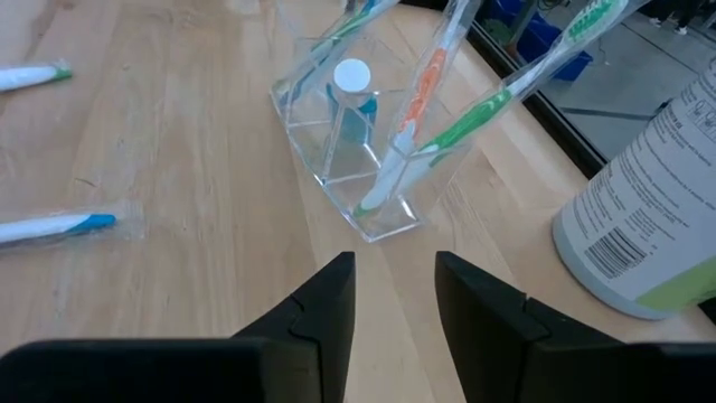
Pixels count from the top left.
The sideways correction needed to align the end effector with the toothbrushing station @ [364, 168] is 0.3 inches left.
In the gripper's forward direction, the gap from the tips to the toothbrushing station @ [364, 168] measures 7.4 inches.
